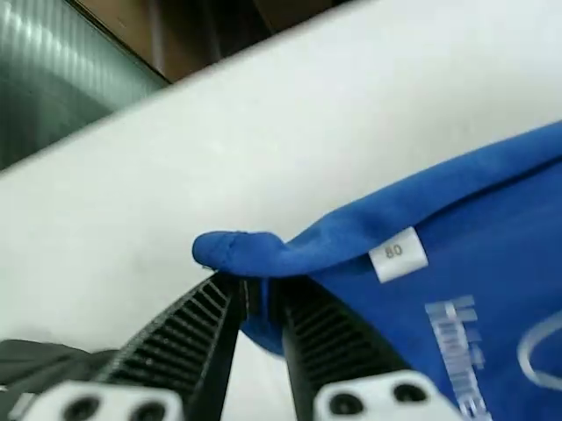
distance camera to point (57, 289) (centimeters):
34.1
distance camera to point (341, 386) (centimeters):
7.5
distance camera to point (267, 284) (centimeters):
12.4
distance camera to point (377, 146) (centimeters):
27.7
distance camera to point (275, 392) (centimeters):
26.1
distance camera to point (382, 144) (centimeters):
27.6
